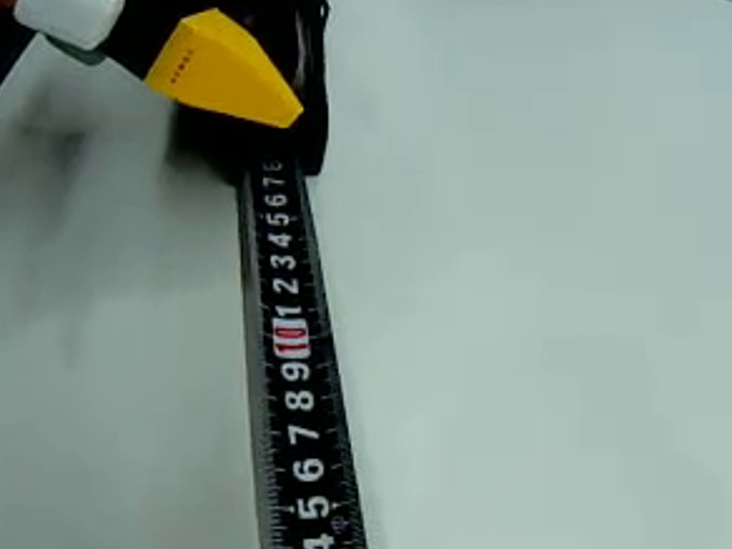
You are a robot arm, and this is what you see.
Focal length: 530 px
[request] Distance of the blade @ [297, 399] from the lens? (in cm) Leave out the unit.
[reply] 12.8
[request] Distance, the blade @ [297, 399] to pixel [723, 209]? (in cm) Leave out the unit.
[reply] 20.9
[request] What's the as-the-crow-flies distance from pixel [555, 61] to pixel [119, 354]? (in cm) Leave out the unit.
[reply] 25.3
[request] Quick one: depth of pixel [675, 56]? (in cm) Leave out the unit.
[reply] 29.2
[request] Work out how far pixel [645, 517] is from the camera's viewpoint. (in cm) Leave out the unit.
[reply] 12.8
